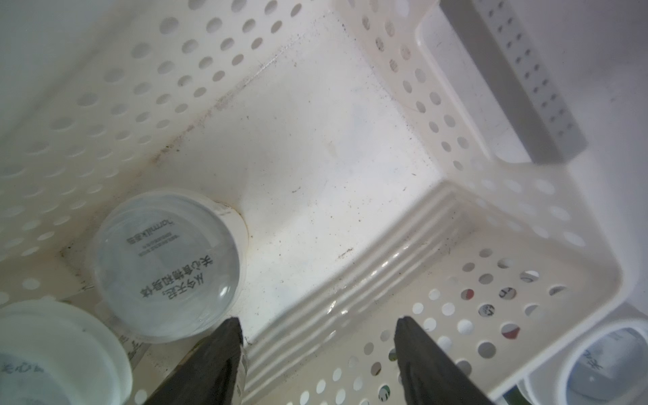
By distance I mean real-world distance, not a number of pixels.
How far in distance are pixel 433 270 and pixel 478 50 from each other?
5.47 inches

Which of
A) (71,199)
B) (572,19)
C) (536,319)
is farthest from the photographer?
(572,19)

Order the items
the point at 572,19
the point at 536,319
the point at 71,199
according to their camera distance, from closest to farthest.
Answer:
the point at 536,319 → the point at 71,199 → the point at 572,19

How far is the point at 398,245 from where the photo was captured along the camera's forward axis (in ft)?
0.578

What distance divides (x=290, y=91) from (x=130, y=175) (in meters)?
0.123

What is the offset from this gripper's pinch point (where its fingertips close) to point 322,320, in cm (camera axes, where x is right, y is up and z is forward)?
(0.2, -4.0, 8.7)

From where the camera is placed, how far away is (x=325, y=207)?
0.171 m

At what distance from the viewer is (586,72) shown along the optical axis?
0.550 feet

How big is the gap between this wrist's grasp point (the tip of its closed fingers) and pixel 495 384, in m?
0.084

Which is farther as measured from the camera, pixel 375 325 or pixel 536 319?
pixel 375 325

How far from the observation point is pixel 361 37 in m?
0.149

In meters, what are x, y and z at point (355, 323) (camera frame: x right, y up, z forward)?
(0.029, -0.094, 0.184)

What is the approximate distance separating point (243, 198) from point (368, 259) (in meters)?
0.104

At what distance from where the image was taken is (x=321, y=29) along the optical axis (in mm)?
154

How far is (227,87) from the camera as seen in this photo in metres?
0.150

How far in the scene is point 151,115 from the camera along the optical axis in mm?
125

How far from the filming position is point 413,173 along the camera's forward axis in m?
0.170

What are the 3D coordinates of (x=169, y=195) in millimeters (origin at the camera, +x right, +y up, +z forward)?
(-73, 2, 110)

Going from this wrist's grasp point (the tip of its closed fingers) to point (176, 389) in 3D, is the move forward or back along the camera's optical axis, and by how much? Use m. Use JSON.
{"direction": "back", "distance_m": 0.035}

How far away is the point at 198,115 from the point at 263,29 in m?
0.067

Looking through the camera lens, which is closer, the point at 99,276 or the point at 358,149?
the point at 99,276

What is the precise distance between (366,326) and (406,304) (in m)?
0.036

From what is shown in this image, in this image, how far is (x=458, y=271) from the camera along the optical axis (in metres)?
0.160

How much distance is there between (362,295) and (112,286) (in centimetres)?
15.6

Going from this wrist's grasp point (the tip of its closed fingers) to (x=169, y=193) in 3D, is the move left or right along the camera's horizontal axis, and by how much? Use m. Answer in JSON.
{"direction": "left", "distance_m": 0.073}

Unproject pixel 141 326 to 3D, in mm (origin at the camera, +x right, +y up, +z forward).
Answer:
(-89, -60, 113)

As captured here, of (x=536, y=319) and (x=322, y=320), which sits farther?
(x=322, y=320)
